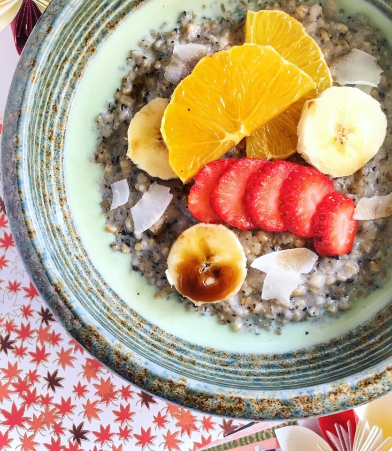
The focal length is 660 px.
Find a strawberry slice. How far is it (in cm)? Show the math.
Position in the image: (267, 195)
Edge pixels: (262, 228), (273, 161)
Apparent size = sqrt((273 - 262)^2 + (228 - 161)^2) = 68 px
True size: about 2.4 cm
Depth = focal length * true size / apparent size = 660 * 2.4 / 68 = 23.3 cm
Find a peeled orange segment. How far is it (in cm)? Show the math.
Position in the image: (226, 104)
Edge pixels: (169, 148), (286, 60)
Apparent size = sqrt((286 - 169)^2 + (148 - 60)^2) = 146 px
True size: about 5.1 cm
Depth = focal length * true size / apparent size = 660 * 5.1 / 146 = 23.1 cm
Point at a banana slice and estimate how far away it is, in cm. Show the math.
Position in the image: (341, 130)
Edge pixels: (308, 161), (373, 98)
Apparent size = sqrt((373 - 308)^2 + (161 - 98)^2) = 91 px
True size: about 3.2 cm
Depth = focal length * true size / apparent size = 660 * 3.2 / 91 = 23.2 cm
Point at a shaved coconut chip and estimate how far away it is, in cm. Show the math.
Position in the image: (287, 260)
Edge pixels: (251, 263), (318, 258)
Apparent size = sqrt((318 - 251)^2 + (263 - 258)^2) = 67 px
True size: about 2.4 cm
Depth = focal length * true size / apparent size = 660 * 2.4 / 67 = 23.6 cm
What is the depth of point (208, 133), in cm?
23.5
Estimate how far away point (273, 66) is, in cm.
22.7
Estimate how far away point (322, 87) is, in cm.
23.8
